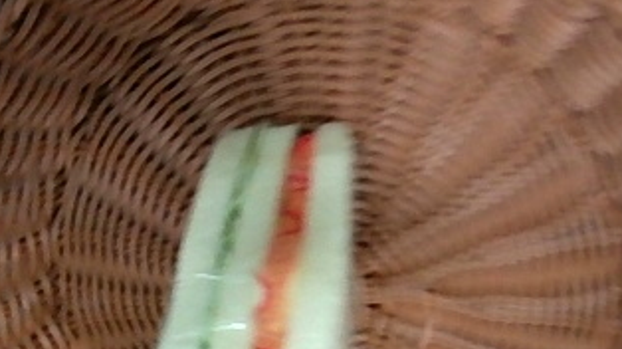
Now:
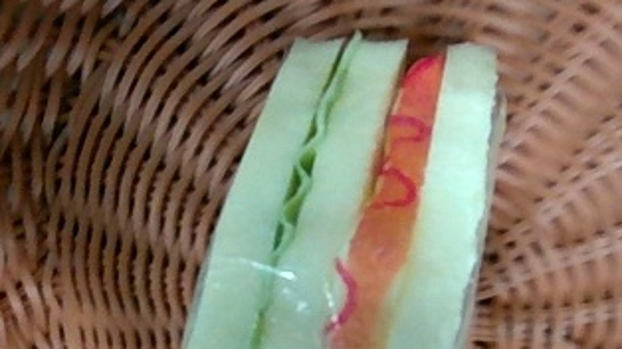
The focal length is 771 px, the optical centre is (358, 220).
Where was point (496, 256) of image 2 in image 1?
[367, 243]
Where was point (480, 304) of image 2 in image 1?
[365, 278]
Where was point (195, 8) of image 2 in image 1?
[136, 110]
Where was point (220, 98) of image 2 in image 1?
[164, 168]
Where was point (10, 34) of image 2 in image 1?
[13, 150]
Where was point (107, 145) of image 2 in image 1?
[92, 215]
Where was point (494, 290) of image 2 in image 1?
[371, 267]
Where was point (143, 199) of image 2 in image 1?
[123, 249]
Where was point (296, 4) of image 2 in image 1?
[203, 96]
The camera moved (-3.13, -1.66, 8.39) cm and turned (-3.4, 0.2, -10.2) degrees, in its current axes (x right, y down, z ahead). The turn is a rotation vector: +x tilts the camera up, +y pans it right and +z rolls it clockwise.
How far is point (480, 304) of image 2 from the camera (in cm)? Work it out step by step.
In image 1: (365, 278)
Lens distortion: small
With the camera's turn undone = (365, 278) rotated by (3.4, -0.2, 10.2) degrees = (356, 232)
Shift in x = 356 - 480 = -124 px
Pixels from centre = 356 - 358 = -2 px
Depth = (focal length × move right - pixels from centre × move ahead) / shift = (771 × (-3.13) - (-2) × 8.39) / (-124) = (-2413.23 - (-16.78)) / (-124) = -2396.45 / (-124) = 19.3 cm
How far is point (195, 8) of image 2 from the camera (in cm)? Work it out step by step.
In image 1: (136, 110)
Lens distortion: small
With the camera's turn undone = (136, 110) rotated by (3.4, -0.2, 10.2) degrees = (158, 24)
Shift in x = 158 - 195 = -37 px
Pixels from centre = 158 - 358 = -200 px
Depth = (focal length × move right - pixels from centre × move ahead) / shift = (771 × (-3.13) - (-200) × 8.39) / (-37) = (-2413.23 - (-1678)) / (-37) = -735.23 / (-37) = 19.9 cm
